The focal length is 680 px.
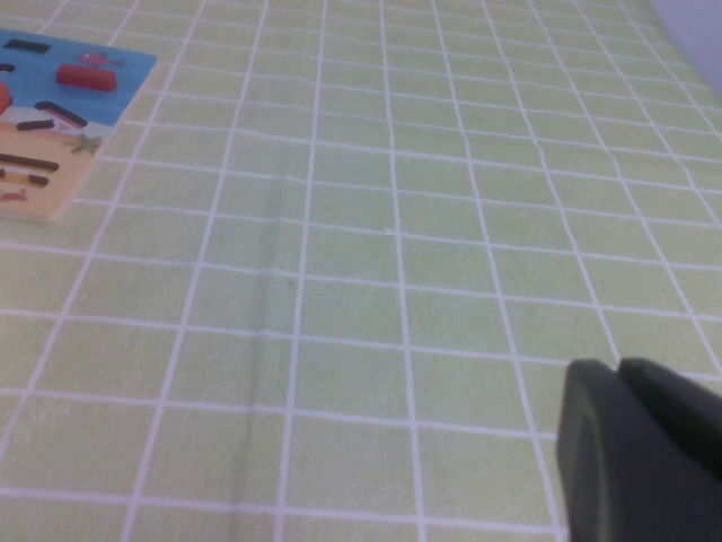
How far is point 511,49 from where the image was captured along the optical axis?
21.45 inches

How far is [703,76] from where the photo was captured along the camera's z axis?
21.90 inches

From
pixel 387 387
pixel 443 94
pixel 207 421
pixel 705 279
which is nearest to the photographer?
pixel 207 421

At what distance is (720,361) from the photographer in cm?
30.9

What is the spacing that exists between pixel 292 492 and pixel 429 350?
0.09 meters

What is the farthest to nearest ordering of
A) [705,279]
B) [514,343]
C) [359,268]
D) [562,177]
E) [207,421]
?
[562,177] → [705,279] → [359,268] → [514,343] → [207,421]

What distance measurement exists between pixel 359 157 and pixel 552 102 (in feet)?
0.56

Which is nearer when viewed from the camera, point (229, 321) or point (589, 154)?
point (229, 321)

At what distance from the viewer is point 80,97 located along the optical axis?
0.40 m

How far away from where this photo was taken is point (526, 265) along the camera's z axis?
34.2 cm

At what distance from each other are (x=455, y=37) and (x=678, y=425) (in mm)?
514

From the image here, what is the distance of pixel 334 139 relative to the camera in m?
0.41

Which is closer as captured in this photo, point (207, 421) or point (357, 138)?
point (207, 421)

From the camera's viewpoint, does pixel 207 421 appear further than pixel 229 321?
No

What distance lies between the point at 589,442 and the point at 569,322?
24.9cm

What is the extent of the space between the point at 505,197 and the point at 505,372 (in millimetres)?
133

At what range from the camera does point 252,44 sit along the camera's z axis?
491 millimetres

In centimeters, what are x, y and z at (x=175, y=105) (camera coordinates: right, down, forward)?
(-10.7, -10.5, 41.5)

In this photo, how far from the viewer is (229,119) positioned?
0.41 meters

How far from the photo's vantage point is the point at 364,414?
0.26 m

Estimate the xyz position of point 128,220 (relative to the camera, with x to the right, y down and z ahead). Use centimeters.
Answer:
(-10.7, -2.8, 32.8)

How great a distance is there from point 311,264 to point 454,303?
0.226 ft

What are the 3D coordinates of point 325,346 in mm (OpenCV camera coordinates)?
(-11, 28, 284)
